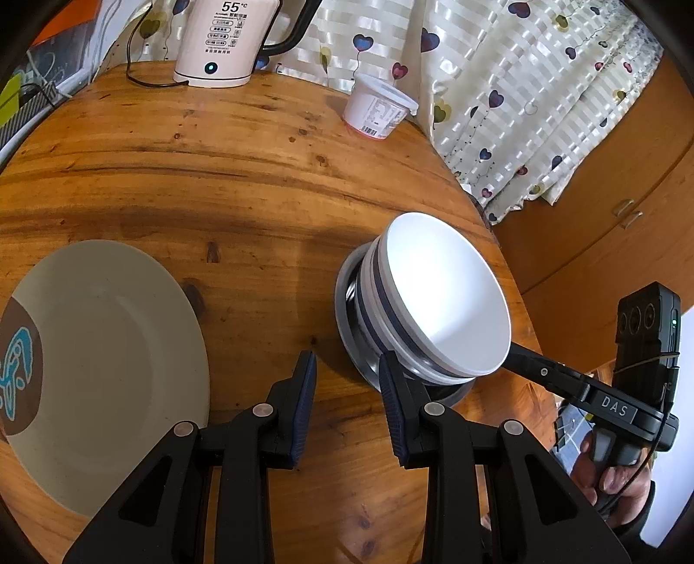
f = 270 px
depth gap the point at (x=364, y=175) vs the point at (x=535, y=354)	6.9 in
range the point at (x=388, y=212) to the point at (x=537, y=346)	11.9 in
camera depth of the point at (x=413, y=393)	3.5 in
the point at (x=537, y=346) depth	12.8 in
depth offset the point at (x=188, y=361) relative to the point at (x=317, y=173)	-6.6 in
